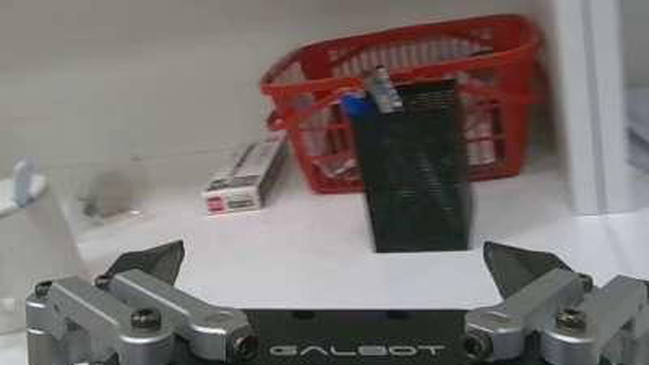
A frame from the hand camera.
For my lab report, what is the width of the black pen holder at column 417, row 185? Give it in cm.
7.3 cm
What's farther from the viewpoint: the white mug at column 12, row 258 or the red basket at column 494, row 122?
The red basket
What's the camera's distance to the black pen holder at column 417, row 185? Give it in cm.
44.0 cm
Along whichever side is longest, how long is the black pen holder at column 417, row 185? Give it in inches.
5.0 in
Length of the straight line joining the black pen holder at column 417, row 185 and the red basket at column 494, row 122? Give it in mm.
121 mm
